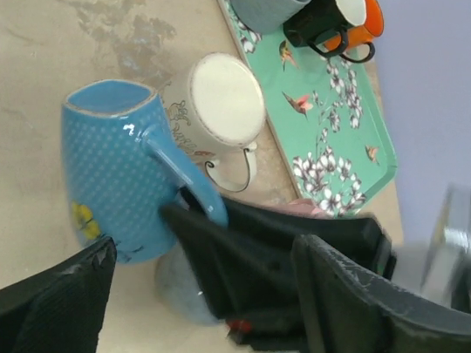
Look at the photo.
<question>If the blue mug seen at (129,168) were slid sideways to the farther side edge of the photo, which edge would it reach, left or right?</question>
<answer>Right</answer>
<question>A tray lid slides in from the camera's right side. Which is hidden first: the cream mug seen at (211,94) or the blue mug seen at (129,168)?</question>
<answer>The cream mug</answer>
